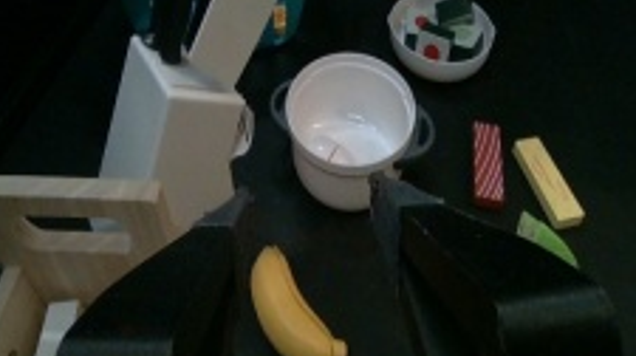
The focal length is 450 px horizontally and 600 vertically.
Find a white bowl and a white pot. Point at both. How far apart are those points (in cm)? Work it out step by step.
White bowl: at (439, 72), depth ~ 46.2 cm
White pot: at (349, 117), depth ~ 43.2 cm
Offset across the image ~ 10.4 cm
Depth offset = 46.2 - 43.2 = 3.0 cm
Distance = sqrt(offset across the image**2 + depth offset**2) = sqrt(10.4**2 + 3.0**2) = 10.8 cm
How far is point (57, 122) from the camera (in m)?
0.464
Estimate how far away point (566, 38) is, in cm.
51.3
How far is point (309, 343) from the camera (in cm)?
30.3
